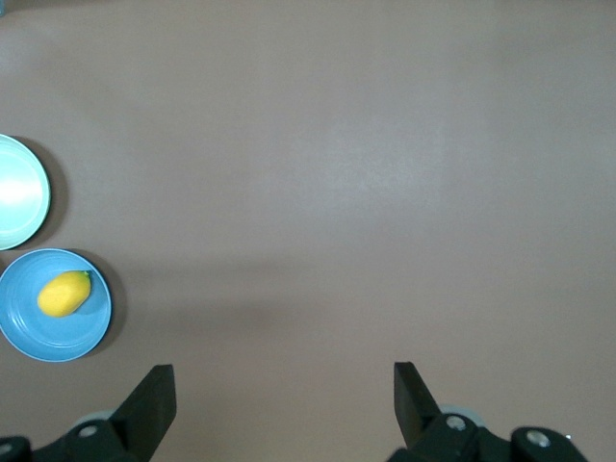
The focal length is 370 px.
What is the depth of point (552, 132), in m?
0.62
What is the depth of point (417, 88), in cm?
62.3
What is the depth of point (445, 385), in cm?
65.9
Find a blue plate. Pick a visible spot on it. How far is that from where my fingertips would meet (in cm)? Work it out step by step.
Where the fingertips would meet: at (285, 368), depth ≈ 16.4 cm
Blue plate: at (50, 339), depth ≈ 65.5 cm
Forward = object depth − fingertip depth = 65.5 − 16.4 = 49.1 cm
Right of the fingertips ≈ -45.1 cm
Down from the fingertips ≈ 13.0 cm
Distance = √(forward² + right² + down²) = √(49.1² + (-45.1)² + 13.0²) = 67.9 cm
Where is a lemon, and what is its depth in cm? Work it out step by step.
Pixel: (64, 293)
Edge pixels: (54, 277), (76, 308)
Size in the image = √((76 − 54)² + (308 − 277)²) = 38 px
Actual size ≈ 5.9 cm
Depth = focal length × actual size / size in the image = 370 × 5.9 / 38 = 57.4 cm
